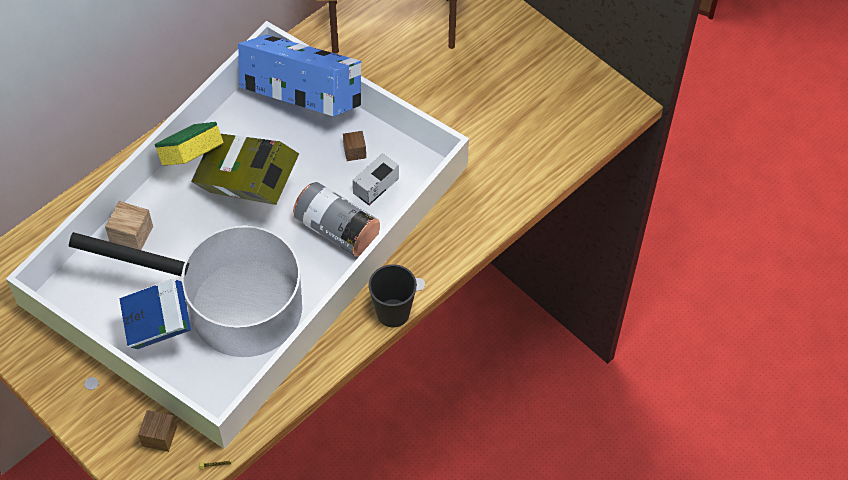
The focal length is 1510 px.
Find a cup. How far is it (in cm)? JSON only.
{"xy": [392, 294], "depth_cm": 224.8}
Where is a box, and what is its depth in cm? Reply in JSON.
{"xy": [375, 179], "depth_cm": 232.6}
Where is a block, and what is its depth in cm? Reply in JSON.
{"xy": [129, 225], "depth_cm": 226.5}
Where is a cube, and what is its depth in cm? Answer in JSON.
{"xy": [354, 145], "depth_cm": 236.8}
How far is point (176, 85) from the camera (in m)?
2.639
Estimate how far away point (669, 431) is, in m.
3.126
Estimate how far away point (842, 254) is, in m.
3.358
